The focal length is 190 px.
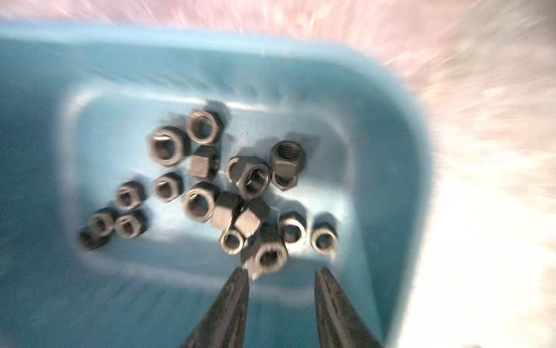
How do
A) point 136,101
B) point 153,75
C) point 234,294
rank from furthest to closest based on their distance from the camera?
point 136,101
point 153,75
point 234,294

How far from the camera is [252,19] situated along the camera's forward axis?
126mm

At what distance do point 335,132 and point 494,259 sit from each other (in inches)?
5.61

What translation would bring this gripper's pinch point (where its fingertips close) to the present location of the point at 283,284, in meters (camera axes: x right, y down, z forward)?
(0.004, 0.034, 0.060)

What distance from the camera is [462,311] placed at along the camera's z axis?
0.482 ft

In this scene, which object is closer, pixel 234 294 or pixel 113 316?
pixel 234 294

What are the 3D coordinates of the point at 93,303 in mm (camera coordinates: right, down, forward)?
(-130, 88, 137)

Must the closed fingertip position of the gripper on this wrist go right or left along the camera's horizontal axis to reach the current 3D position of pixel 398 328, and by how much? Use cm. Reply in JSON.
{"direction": "right", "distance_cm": 5.1}

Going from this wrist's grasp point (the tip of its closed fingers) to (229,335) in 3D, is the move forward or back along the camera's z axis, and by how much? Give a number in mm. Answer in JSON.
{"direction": "back", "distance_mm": 24}

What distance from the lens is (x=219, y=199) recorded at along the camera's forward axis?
0.428 feet

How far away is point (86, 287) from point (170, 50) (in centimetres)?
17.5

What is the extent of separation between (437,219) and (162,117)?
0.679ft

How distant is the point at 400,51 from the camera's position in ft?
0.399

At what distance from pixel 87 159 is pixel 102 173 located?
0.58 inches

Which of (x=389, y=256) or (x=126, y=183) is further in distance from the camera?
(x=126, y=183)

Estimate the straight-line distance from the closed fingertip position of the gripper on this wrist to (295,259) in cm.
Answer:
5.9

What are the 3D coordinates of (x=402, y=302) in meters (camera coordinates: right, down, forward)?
(0.052, 0.052, 0.082)

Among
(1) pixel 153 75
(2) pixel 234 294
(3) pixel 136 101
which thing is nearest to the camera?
(2) pixel 234 294

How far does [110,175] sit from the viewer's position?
150 mm

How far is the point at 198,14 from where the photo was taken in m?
0.128

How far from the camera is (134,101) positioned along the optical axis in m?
0.139

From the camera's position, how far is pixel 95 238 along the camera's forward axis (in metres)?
0.153

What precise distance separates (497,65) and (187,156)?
0.206m

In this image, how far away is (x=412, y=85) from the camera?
0.124 meters

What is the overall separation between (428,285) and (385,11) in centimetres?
18.0

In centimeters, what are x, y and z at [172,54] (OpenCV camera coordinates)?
(-4.6, -4.7, 8.5)

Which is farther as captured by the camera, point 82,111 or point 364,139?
point 82,111
